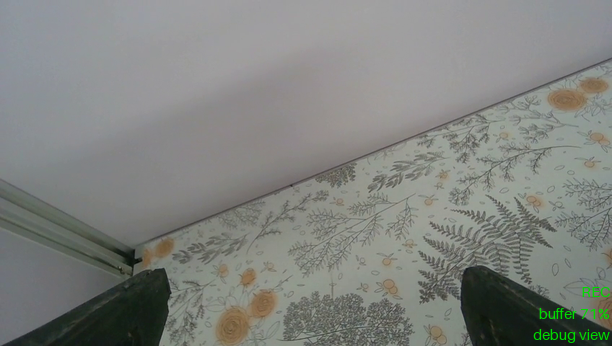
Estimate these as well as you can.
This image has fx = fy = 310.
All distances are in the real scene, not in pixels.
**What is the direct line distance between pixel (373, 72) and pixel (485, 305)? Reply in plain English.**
Roughly 12.0 in in a straight line.

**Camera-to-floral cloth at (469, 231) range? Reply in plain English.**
It's 13.2 in away.

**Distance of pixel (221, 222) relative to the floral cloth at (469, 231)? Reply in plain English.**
Estimated: 12.2 in.

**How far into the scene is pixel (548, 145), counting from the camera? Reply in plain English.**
Pixel (548, 145) sits about 14.5 in away.

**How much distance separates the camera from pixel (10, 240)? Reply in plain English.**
12.9 in.

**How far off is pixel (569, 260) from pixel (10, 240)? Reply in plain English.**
About 22.3 in.

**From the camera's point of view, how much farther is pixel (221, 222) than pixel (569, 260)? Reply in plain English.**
Around 5.4 in deeper.

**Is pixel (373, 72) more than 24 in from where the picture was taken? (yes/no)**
no

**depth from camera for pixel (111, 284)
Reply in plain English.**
The camera is 17.2 in from pixel (111, 284).

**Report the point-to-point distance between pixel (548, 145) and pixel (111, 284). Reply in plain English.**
Around 23.5 in, point to point.

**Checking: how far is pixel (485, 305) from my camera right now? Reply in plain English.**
3.2 in or so.

